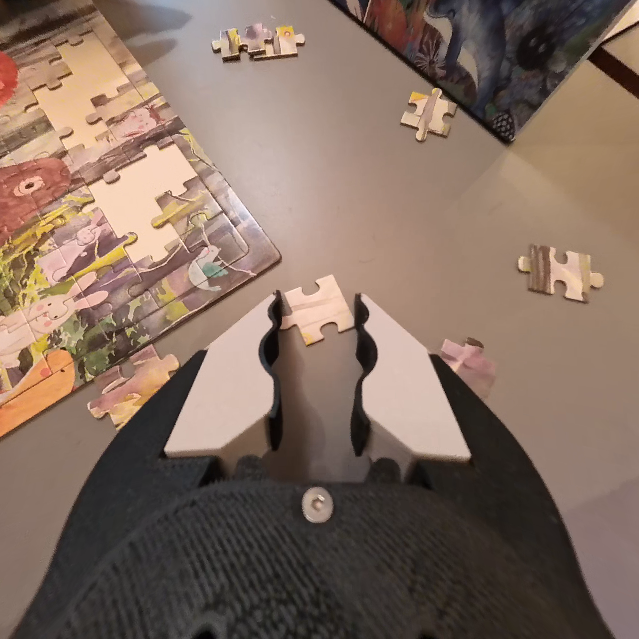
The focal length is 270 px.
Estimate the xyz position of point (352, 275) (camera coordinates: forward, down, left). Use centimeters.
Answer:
(16.0, -2.6, -2.0)

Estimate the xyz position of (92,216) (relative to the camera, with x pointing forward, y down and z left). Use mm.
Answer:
(168, -65, 142)

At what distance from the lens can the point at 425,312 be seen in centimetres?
15.4

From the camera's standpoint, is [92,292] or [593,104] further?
[593,104]

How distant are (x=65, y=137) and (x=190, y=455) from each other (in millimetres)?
247

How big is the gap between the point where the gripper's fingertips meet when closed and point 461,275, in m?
0.086

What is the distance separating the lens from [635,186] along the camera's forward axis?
0.580ft

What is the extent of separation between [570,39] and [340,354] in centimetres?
20.8

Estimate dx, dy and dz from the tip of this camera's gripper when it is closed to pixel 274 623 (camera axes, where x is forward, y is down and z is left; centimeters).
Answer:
(-11.5, 5.7, 0.6)

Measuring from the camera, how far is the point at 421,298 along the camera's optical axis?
0.157m

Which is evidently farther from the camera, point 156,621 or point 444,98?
point 444,98

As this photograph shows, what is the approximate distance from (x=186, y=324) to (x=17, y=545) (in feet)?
0.403

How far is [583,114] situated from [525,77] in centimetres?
7.3

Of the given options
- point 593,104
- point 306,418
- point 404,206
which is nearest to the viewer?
point 306,418

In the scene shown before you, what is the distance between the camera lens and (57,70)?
0.658 feet

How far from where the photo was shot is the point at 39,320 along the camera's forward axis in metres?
0.150

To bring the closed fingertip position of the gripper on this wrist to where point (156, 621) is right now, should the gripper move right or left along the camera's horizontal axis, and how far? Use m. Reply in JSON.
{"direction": "left", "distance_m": 0.023}

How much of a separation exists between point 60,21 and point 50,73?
5.6 centimetres

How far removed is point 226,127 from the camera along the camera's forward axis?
0.188m

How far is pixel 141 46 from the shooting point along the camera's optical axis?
8.20 inches

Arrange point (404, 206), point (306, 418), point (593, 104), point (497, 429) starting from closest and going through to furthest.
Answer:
point (497, 429) → point (306, 418) → point (404, 206) → point (593, 104)

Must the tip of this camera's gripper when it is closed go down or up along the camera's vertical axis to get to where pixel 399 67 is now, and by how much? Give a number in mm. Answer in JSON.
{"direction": "up", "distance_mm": 178}

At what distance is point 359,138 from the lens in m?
0.187

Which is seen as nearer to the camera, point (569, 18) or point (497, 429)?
point (497, 429)

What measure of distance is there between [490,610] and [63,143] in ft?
0.970

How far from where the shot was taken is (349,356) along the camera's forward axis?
0.148 metres

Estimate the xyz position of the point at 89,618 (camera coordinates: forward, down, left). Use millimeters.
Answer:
(38, 42, 33)
